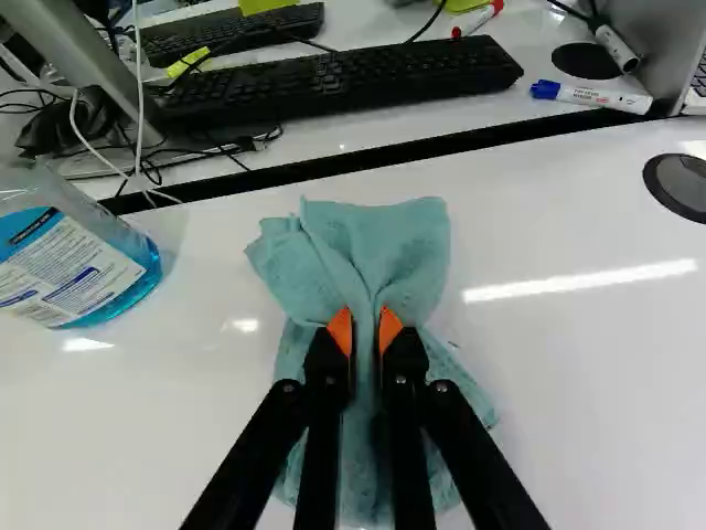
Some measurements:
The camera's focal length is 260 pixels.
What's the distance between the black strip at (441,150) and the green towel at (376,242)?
That's roughly 19.1 centimeters.
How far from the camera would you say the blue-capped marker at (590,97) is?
It's about 28.4 centimeters away.
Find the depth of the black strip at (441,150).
The camera is 30.2 centimeters from the black strip at (441,150).
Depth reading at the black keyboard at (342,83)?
The depth is 31.3 centimeters.
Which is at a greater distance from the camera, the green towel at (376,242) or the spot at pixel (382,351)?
The green towel at (376,242) is further away.
